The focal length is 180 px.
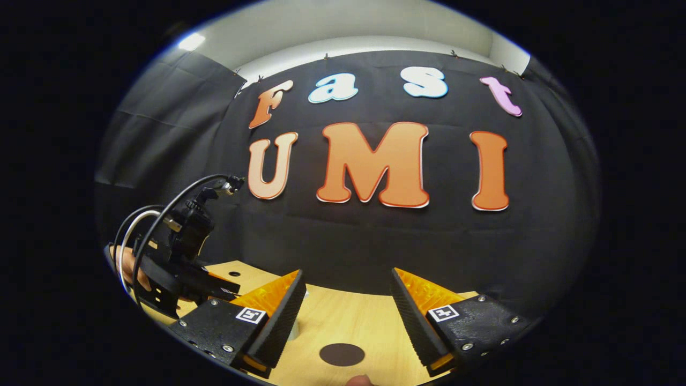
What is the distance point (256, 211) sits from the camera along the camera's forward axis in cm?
66.3

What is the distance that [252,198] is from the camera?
67.9 cm

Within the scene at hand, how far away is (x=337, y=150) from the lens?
55.9cm

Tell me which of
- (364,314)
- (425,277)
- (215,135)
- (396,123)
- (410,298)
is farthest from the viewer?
(215,135)

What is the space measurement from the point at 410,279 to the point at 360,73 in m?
0.842

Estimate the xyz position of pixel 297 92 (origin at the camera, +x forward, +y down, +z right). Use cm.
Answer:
(68.0, -59.5, -23.4)

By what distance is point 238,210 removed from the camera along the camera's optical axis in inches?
27.96

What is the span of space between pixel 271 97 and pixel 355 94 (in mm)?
510

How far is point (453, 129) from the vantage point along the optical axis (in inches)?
16.81

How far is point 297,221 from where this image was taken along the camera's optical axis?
59.0cm

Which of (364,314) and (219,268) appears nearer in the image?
(364,314)

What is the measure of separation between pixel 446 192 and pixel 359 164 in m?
0.284

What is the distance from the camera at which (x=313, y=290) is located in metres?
0.520

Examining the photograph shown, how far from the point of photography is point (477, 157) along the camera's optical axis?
39.4cm

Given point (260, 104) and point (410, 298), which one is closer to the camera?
point (410, 298)

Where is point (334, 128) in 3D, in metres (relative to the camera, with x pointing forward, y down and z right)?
(0.573, -0.284, -0.038)

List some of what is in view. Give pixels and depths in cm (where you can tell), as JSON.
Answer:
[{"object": "desktop", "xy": [343, 321], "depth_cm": 33.7}, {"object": "coaster", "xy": [342, 354]}]

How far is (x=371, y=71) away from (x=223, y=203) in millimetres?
1010
